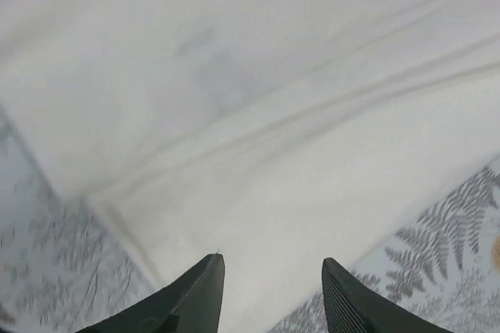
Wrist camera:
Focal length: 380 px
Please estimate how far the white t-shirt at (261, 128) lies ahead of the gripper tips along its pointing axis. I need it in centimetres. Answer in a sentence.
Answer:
That'd be 12.8 centimetres.
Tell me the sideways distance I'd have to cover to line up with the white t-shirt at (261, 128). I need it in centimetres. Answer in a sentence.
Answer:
I'd say 0.7 centimetres left.
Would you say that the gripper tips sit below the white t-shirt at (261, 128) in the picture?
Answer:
Yes.
